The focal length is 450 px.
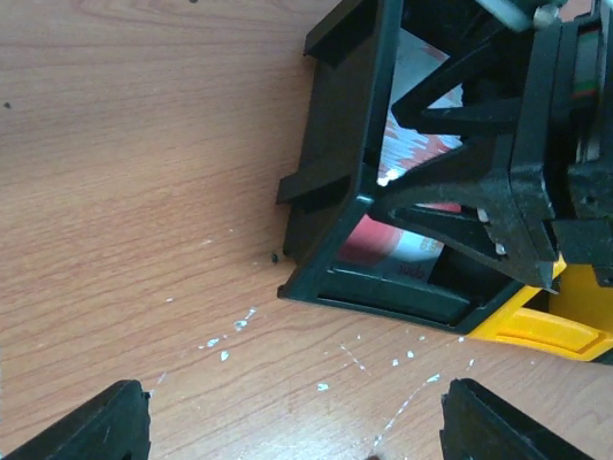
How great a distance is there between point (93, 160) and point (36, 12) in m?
0.069

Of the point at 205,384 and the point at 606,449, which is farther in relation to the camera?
the point at 606,449

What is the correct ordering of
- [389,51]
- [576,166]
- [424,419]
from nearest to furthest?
[576,166] → [389,51] → [424,419]

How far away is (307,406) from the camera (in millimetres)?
236

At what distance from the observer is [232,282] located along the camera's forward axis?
0.224m

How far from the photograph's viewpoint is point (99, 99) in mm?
203

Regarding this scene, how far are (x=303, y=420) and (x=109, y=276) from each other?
0.123m

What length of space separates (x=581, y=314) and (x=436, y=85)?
8.16 inches

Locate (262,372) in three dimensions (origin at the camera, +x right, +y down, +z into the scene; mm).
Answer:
(-22, 72, 226)

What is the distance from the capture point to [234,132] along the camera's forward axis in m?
0.235

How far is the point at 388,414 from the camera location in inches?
10.28

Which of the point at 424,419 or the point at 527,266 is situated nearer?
the point at 527,266

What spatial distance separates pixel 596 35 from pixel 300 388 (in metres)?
0.194

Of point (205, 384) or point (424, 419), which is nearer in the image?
point (205, 384)

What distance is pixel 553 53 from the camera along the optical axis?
0.151 meters

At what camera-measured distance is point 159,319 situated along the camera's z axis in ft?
0.668

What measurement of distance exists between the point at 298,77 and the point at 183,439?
200mm

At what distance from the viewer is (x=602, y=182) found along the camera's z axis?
12.2cm

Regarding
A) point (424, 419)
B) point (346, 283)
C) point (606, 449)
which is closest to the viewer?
point (346, 283)

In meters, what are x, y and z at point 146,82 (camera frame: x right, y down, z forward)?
(-0.077, -0.071, 0.215)

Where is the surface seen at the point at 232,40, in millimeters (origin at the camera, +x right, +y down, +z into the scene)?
(-40, -101, 242)

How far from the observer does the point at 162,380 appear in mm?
201

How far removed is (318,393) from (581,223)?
156 millimetres
